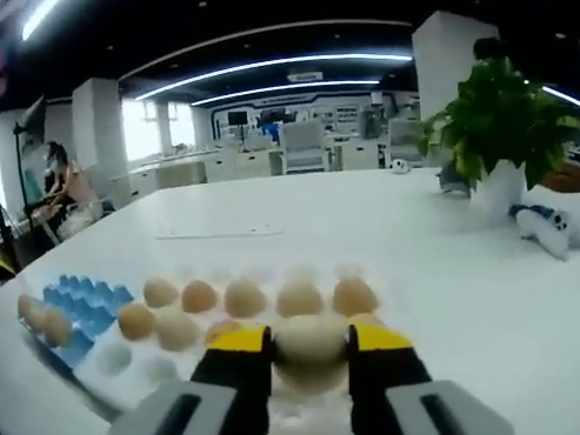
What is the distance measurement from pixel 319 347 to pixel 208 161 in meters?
2.879

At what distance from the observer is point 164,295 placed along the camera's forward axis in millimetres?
237

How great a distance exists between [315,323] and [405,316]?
15.7cm

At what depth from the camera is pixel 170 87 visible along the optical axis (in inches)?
180.99

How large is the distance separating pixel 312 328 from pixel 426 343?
0.145 metres

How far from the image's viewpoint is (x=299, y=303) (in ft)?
0.679

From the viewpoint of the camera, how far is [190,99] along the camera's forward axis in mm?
5809

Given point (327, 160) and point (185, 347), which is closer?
point (185, 347)

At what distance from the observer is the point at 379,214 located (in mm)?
502

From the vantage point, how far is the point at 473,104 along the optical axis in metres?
0.344

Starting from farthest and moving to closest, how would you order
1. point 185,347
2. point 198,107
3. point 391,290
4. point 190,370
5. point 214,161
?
point 198,107 → point 214,161 → point 391,290 → point 185,347 → point 190,370

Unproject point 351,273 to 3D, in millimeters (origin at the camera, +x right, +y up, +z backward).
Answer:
(68, -63, -266)

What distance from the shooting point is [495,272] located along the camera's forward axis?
240 millimetres

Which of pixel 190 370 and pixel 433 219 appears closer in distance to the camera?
pixel 190 370

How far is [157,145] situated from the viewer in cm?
555.4

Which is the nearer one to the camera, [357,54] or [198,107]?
[357,54]

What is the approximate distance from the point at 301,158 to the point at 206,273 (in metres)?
2.369

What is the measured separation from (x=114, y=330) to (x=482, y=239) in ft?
1.753

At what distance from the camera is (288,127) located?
2.444 metres

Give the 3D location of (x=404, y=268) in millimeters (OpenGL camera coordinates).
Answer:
(152, -70, -302)

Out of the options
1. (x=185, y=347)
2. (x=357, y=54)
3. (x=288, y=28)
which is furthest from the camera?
(x=357, y=54)

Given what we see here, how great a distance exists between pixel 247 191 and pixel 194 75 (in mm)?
5010

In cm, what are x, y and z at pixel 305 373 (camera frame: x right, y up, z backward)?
(0.6, -7.1, -9.6)
